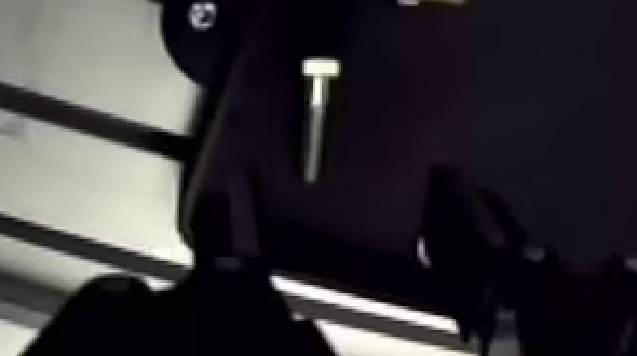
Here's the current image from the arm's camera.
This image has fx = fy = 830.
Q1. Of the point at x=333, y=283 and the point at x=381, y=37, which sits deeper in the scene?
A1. The point at x=333, y=283

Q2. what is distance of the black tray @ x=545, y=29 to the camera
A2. Roughly 24.7 centimetres

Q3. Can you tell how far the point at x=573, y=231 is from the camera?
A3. Roughly 29.0 centimetres

